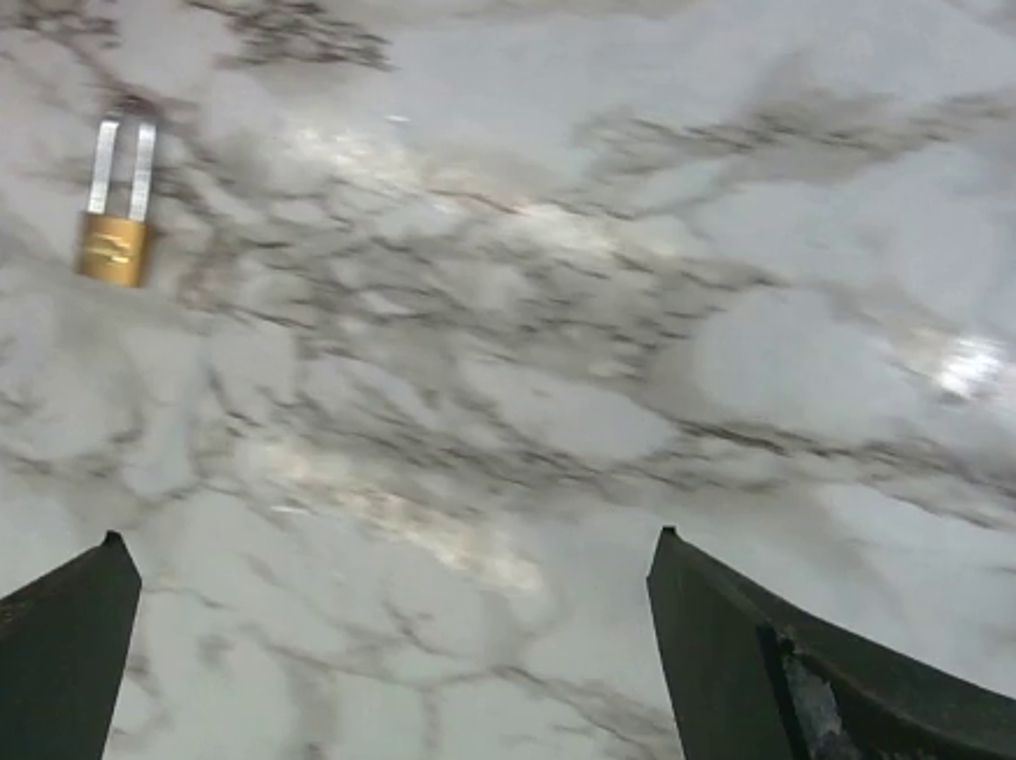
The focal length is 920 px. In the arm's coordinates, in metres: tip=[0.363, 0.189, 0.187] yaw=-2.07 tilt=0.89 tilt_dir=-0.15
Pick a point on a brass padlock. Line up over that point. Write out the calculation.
Brass padlock: at (112, 240)
Spot straight below the gripper: (604, 474)
Gap right in the image ≈ -0.191 m
Gap up in the image ≈ 0.089 m
Image right, in the arm's axes = (cos(yaw), sin(yaw)) = (cos(-2.07), sin(-2.07)) = (-0.479, -0.878)
Image up, in the arm's axes = (-sin(yaw), cos(yaw)) = (0.878, -0.479)
Move = gap right × image right + gap up × image up = -0.191 × (-0.479, -0.878) + 0.089 × (0.878, -0.479) = (0.170, 0.125) m
New position = tip + move = (0.363, 0.189) + (0.170, 0.125) = (0.533, 0.314) m
Length of the move = √(0.170² + 0.125²) = 0.211 m
Already lined up (within 0.02 m)? 0.211 ≥ 0.02, so no
